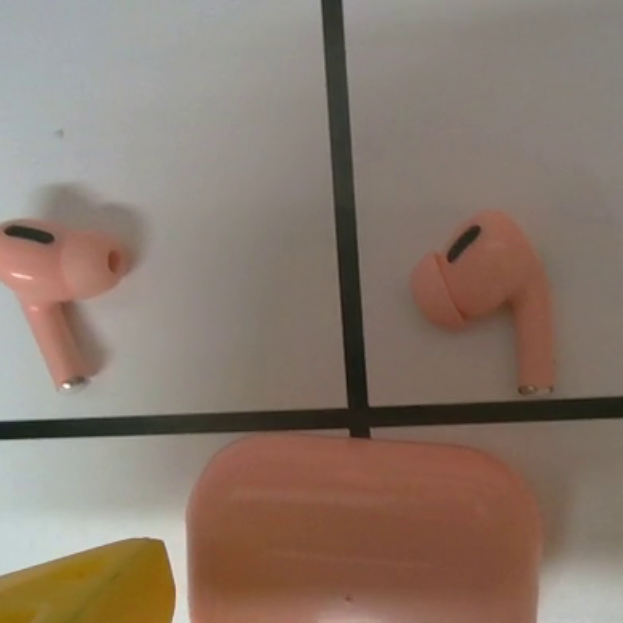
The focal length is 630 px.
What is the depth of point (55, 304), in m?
0.119
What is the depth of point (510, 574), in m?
0.097
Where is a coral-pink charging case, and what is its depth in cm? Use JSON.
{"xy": [363, 569], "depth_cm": 9.8}
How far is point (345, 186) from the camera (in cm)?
11.5
